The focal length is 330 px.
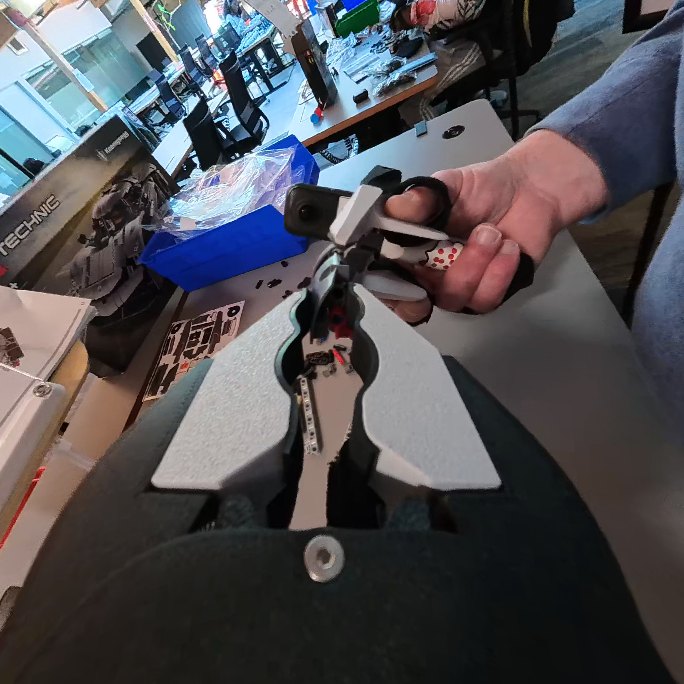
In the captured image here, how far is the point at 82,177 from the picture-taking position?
50.8cm

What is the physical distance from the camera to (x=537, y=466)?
2.72 inches

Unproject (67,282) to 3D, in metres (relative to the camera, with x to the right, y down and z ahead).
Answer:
(-0.422, -0.093, 0.492)

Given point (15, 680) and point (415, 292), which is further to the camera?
point (415, 292)

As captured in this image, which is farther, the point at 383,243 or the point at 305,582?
the point at 383,243

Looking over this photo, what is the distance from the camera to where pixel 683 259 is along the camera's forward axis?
175 millimetres

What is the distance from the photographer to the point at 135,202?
0.583 meters

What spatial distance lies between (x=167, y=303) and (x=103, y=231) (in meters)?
0.160

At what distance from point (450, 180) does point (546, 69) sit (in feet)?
9.726

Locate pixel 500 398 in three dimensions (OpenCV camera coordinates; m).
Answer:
(0.129, 0.045, 0.285)

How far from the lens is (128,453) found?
0.068 meters

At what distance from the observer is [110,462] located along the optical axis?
0.066 meters

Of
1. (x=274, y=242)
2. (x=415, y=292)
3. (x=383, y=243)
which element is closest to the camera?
(x=415, y=292)

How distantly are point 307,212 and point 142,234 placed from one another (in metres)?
0.465

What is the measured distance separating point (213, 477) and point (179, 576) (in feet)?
0.059

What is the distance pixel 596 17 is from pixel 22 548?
3896mm

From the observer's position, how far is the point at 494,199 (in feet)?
0.762

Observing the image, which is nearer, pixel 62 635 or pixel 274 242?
pixel 62 635

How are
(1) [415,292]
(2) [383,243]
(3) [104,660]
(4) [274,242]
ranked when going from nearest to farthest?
1. (3) [104,660]
2. (1) [415,292]
3. (2) [383,243]
4. (4) [274,242]

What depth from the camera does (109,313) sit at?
1.790ft

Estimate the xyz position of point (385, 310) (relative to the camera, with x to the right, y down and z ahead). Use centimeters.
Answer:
(1.5, -1.1, 11.5)

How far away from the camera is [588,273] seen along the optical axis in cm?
31.0

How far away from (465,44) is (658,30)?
185.7 centimetres
